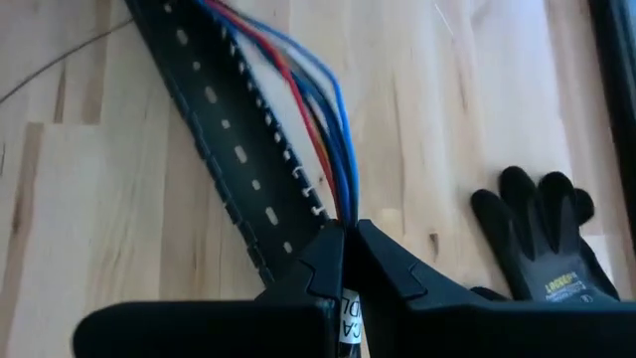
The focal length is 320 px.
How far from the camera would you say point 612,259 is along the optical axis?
0.290m

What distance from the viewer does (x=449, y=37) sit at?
0.293 m

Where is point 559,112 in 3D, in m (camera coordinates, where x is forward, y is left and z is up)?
(0.305, -0.230, 0.064)

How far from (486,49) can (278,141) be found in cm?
21.6

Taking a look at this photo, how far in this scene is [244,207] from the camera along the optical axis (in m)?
0.229

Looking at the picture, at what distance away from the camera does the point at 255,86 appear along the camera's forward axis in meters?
0.245

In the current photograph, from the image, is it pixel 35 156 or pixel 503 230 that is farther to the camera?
pixel 503 230

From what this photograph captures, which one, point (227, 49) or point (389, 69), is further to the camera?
point (389, 69)

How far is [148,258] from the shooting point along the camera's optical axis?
0.212 meters

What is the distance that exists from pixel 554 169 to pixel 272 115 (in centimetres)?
25.7

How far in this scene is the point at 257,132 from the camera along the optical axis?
0.787 feet

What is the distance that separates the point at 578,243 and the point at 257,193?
0.271m

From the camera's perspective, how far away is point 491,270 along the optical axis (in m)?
0.262

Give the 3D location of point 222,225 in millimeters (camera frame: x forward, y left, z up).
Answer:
(225, 67, -31)

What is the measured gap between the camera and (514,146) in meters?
0.288

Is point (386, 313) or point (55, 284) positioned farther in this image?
point (55, 284)

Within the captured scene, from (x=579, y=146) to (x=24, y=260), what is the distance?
0.449 metres

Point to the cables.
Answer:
(320, 118)
